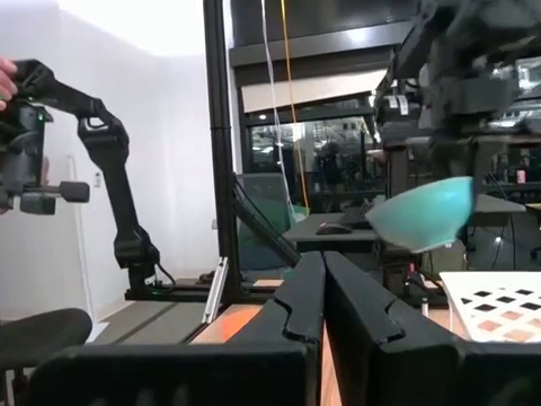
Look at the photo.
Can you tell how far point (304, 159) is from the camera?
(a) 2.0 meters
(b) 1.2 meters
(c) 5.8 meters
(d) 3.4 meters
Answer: d
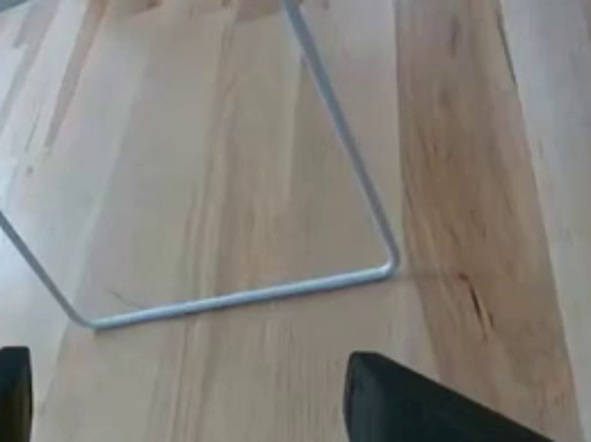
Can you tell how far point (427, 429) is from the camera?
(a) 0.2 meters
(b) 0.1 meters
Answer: b
